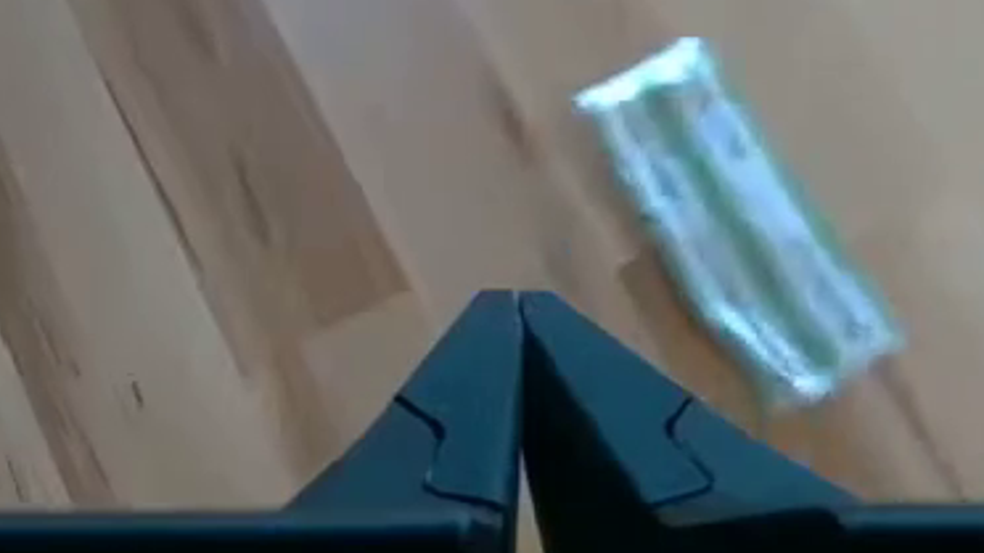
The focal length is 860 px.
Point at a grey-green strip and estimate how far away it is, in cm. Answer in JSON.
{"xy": [739, 218], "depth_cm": 21.1}
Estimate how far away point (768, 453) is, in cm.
6.5
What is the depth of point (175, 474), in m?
0.19
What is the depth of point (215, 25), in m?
0.22
